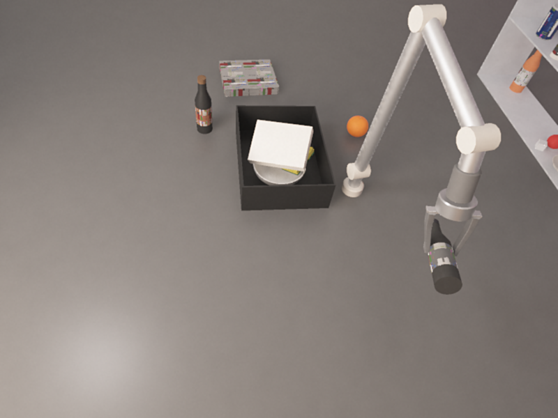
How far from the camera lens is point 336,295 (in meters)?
1.20

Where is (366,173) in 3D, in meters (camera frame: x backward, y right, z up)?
(-1.360, 0.293, 0.120)

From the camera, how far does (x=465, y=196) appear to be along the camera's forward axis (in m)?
0.89

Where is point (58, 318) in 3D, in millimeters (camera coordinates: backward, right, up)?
(-1077, -585, -289)

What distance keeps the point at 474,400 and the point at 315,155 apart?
931mm

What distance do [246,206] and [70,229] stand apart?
1.787 feet

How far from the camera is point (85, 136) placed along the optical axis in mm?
1496

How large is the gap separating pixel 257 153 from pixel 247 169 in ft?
0.35

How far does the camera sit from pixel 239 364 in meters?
1.05

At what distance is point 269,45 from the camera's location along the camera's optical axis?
6.541ft

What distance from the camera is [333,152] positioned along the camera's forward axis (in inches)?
61.84

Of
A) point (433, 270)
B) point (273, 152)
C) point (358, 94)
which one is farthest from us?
point (358, 94)

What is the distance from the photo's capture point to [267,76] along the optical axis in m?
1.77

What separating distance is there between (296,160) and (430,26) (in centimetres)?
58.3

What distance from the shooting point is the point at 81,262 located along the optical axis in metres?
1.18

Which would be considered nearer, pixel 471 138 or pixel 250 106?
pixel 471 138

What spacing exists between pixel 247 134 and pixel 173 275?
656 millimetres

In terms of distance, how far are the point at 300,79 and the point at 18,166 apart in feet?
3.87

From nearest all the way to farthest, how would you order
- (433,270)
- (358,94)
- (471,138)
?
1. (471,138)
2. (433,270)
3. (358,94)

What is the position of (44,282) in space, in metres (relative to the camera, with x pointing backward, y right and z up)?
(-1.134, -0.655, -0.205)

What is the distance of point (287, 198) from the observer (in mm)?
1331

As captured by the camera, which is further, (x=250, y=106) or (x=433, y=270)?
(x=250, y=106)

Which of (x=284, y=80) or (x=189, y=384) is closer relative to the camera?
(x=189, y=384)
